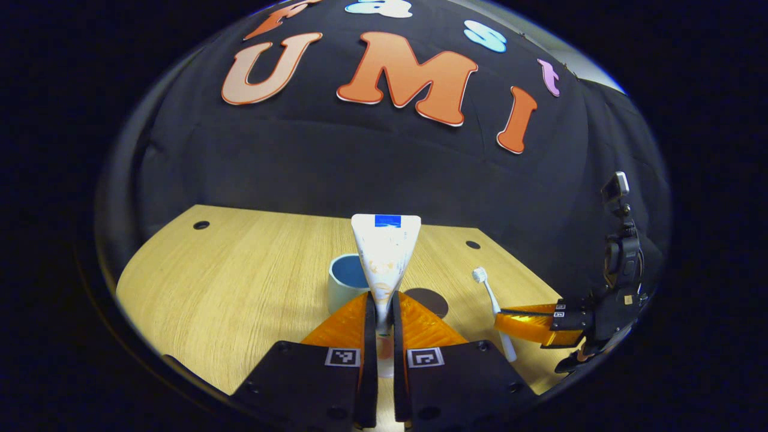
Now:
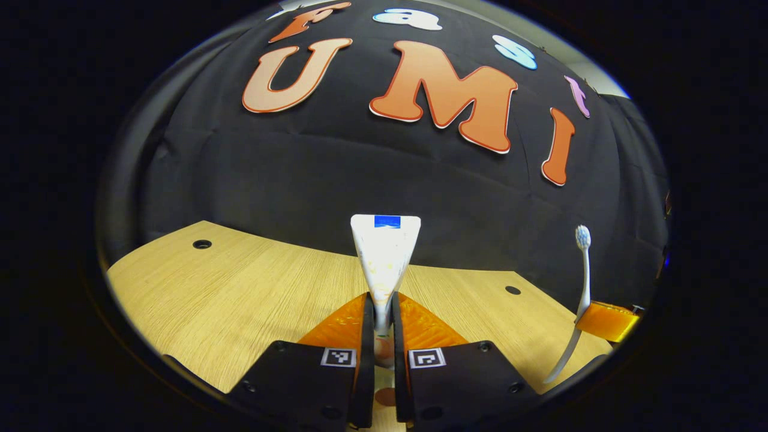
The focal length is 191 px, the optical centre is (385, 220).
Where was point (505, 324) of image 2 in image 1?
[462, 274]
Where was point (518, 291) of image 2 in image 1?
[478, 246]
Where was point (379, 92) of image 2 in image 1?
[345, 80]
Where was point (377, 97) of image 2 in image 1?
[343, 85]
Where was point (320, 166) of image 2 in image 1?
[297, 145]
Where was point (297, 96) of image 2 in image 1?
[273, 88]
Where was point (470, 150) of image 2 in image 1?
[426, 124]
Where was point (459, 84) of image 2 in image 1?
[419, 69]
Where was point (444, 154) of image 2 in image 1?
[403, 129]
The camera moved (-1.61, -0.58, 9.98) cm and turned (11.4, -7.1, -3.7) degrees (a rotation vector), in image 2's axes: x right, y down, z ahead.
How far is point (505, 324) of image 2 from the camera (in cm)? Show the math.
Same point in image 1: (462, 274)
Lens distortion: too large to triangulate
Depth by eye: about 28.9 cm
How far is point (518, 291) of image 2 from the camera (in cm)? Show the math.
Same point in image 1: (478, 246)
Lens distortion: too large to triangulate
Depth by eye: about 42.9 cm
